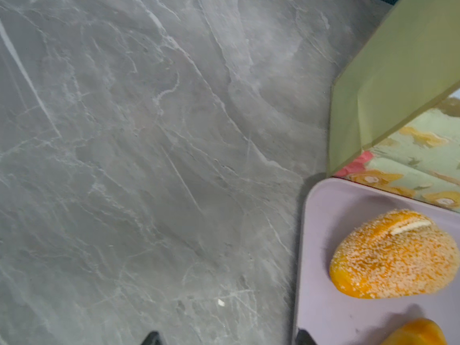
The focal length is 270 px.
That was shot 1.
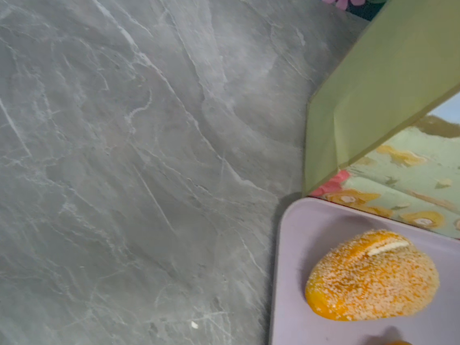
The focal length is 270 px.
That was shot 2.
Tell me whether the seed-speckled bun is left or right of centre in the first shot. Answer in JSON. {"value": "right"}
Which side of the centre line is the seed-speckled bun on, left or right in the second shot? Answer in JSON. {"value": "right"}
